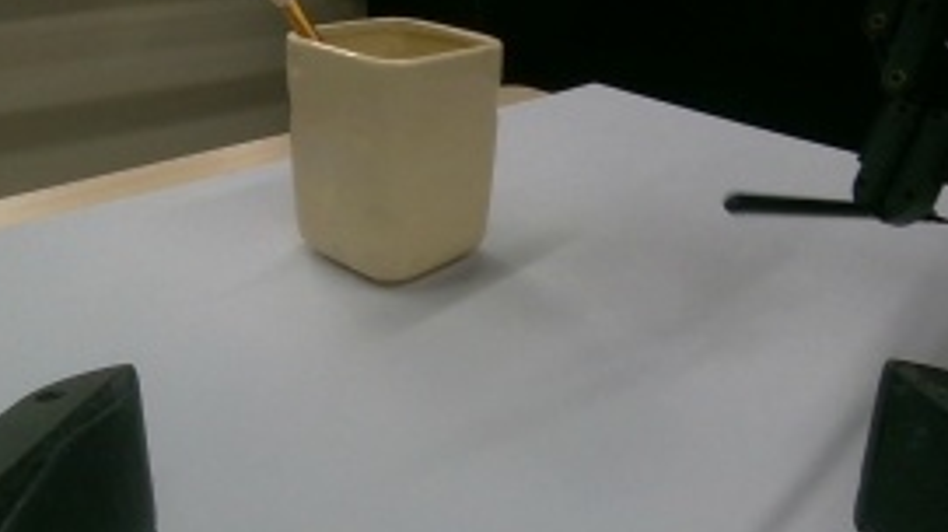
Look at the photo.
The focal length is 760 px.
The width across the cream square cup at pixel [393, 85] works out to 9.9 centimeters.
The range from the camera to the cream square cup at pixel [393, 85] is 32.1 centimeters.
